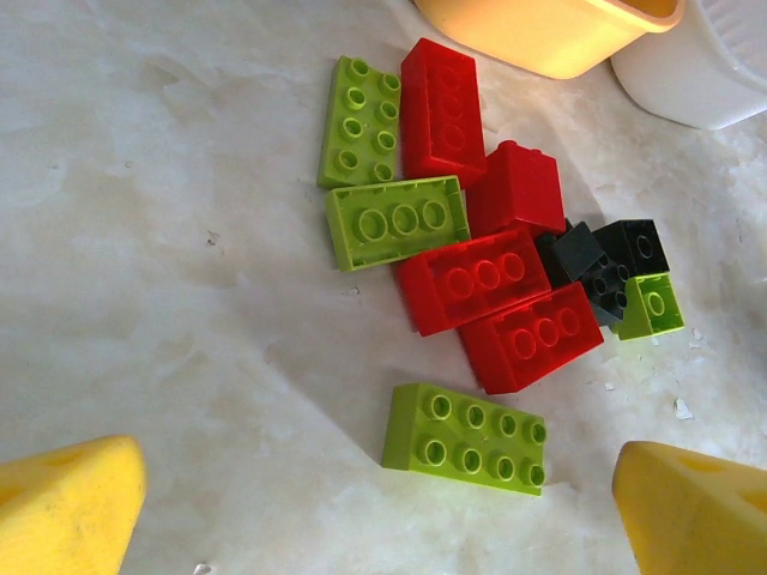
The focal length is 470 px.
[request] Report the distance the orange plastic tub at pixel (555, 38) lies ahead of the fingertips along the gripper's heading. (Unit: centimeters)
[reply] 21.3 centimeters or so.
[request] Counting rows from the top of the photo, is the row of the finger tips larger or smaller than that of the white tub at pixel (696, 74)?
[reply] The row number is larger for the finger tips.
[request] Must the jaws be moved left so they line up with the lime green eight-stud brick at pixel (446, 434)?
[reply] No.
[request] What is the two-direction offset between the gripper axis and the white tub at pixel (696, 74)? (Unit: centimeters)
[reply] To line the gripper up with the white tub at pixel (696, 74) in its own frame, it should move 20.1 centimeters right and 6.6 centimeters up.
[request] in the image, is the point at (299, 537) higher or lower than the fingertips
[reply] In the image, the point at (299, 537) appears lower than the fingertips.
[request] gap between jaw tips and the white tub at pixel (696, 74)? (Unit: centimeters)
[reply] Around 33.3 centimeters to the white tub at pixel (696, 74).
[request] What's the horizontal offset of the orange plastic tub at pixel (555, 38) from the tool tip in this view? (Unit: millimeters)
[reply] Just about 93 millimeters right.
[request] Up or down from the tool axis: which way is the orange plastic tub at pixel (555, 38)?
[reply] To aim directly at the orange plastic tub at pixel (555, 38), the end effector must shift, in its own frame, up.
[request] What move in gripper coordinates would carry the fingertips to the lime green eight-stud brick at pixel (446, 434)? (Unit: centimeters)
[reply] In the end effector's own frame, reaching the lime green eight-stud brick at pixel (446, 434) takes a move of 2.5 centimeters right, 5.0 centimeters down and 6.3 centimeters forward.
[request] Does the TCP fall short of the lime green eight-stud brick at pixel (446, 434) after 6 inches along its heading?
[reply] No.
